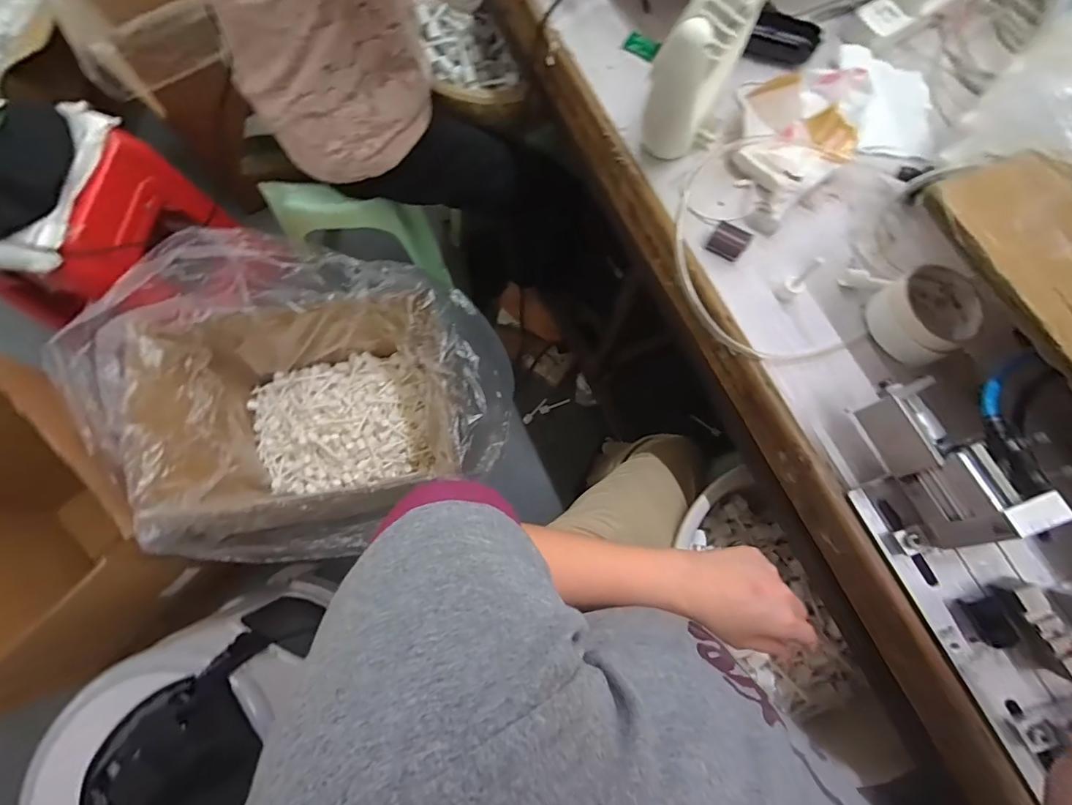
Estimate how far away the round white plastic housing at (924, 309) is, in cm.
47.2
